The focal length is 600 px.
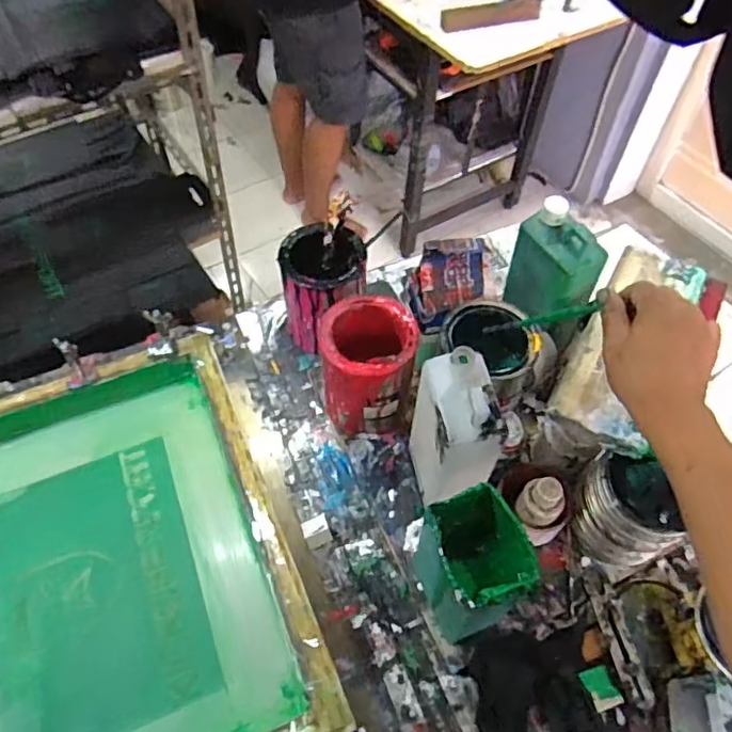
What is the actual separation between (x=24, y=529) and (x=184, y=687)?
26.2 centimetres

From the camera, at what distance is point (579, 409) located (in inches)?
22.72

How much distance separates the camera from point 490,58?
1474 millimetres

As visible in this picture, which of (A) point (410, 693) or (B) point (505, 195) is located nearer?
(A) point (410, 693)

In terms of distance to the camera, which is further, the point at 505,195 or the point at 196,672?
the point at 505,195

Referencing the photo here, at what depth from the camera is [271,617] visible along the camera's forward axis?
1.990 feet

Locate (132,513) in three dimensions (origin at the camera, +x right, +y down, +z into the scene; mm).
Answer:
(-269, 170, 695)

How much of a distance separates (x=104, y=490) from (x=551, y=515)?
509mm

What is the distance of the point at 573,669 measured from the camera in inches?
23.93

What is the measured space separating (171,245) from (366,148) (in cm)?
69.4

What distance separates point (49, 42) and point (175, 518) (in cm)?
112.9

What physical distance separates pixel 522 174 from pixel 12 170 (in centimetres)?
158.9

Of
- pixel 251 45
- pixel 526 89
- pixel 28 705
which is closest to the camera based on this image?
pixel 28 705

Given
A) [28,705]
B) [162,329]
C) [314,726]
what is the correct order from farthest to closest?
[162,329] → [28,705] → [314,726]

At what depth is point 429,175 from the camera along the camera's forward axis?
2045 mm

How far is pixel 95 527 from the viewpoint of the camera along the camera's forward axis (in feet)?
2.251

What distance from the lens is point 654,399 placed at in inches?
17.88

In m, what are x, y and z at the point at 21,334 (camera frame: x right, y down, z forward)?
(-0.859, -0.079, 1.506)

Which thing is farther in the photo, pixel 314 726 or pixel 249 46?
pixel 249 46

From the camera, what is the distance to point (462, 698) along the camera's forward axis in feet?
2.005

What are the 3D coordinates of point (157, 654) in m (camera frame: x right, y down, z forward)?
(-0.209, 0.289, 0.604)

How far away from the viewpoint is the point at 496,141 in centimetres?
199.1

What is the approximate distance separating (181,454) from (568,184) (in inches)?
79.22
